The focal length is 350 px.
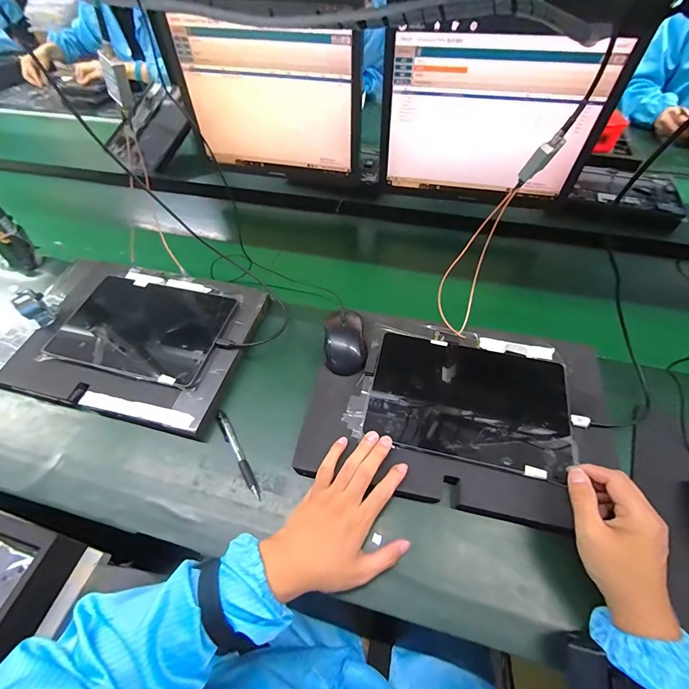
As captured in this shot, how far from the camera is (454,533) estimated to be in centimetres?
41.8

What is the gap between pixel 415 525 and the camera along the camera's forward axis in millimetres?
429

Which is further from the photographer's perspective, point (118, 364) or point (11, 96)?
point (11, 96)

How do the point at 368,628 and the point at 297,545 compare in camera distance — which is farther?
the point at 368,628

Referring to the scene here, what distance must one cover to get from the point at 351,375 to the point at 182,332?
0.26 metres

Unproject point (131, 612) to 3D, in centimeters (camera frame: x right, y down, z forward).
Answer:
(-20.1, 25.3, 33.1)

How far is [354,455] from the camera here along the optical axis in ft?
1.40

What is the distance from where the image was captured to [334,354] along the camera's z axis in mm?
500

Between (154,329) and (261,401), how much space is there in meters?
0.20

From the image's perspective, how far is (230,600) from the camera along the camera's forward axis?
33.4cm

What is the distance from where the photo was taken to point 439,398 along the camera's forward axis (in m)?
0.78

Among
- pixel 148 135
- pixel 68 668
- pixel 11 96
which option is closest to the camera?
pixel 68 668

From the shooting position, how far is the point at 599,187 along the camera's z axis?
31.62 inches

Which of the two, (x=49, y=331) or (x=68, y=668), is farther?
(x=49, y=331)

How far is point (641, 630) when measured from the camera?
1.007 ft

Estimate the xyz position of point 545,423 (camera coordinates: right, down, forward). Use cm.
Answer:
(36.2, 14.3, 63.4)

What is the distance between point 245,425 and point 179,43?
685 mm

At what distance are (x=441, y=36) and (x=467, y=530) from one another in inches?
27.08

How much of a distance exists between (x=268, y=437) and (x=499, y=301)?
0.49 m

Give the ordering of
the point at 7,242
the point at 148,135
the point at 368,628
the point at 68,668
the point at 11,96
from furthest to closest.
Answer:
the point at 11,96, the point at 148,135, the point at 7,242, the point at 368,628, the point at 68,668

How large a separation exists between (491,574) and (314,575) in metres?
0.20

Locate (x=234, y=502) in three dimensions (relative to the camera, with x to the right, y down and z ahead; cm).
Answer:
(-13.4, 19.3, 42.9)

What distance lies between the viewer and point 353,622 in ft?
1.68
